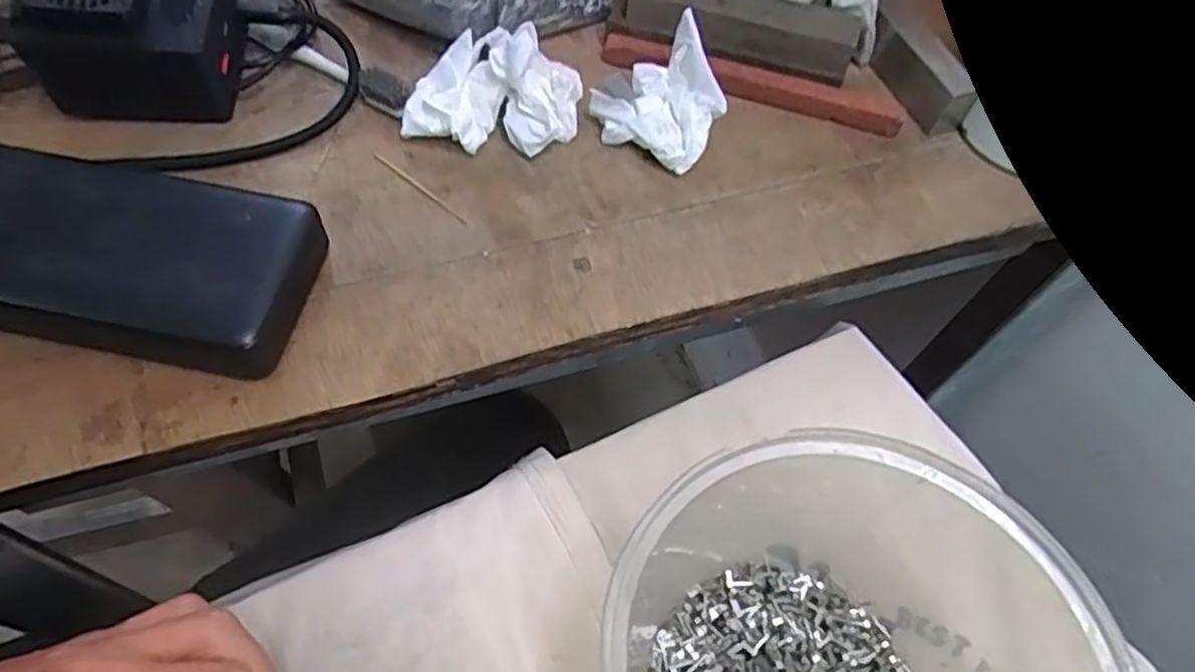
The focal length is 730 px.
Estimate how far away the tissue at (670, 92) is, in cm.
32.8
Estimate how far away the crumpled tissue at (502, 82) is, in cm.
32.9
